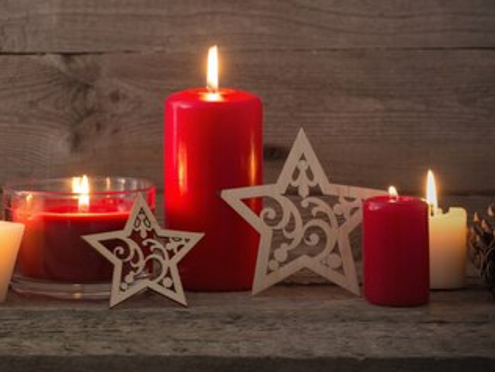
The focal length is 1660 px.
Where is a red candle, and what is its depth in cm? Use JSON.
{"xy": [212, 170], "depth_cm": 118.5}
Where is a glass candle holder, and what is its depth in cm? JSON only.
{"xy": [66, 231], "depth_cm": 116.7}
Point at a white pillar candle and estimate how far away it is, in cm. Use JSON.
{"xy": [445, 242], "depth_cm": 119.6}
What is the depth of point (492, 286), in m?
1.171
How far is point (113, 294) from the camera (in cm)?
115.0
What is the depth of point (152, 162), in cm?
137.5
